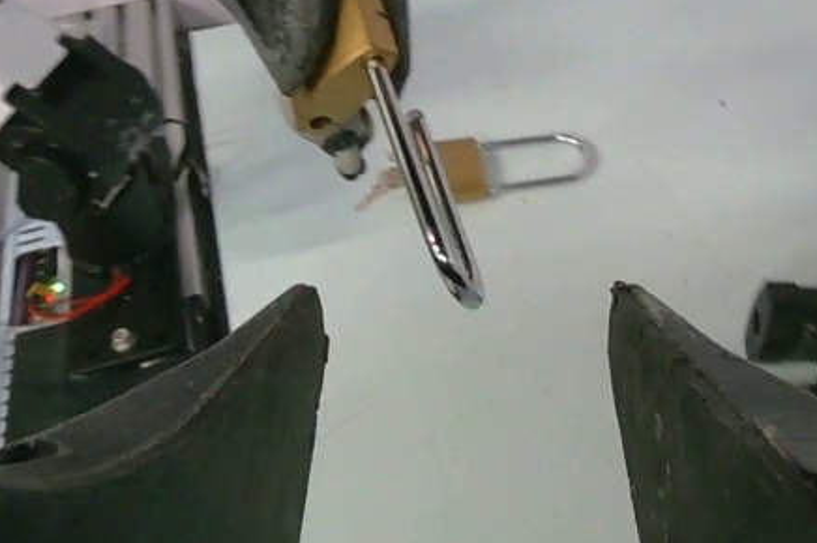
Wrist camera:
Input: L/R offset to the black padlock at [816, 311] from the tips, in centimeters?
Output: 19 cm to the right
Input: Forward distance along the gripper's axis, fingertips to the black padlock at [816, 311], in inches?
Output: ~6 in
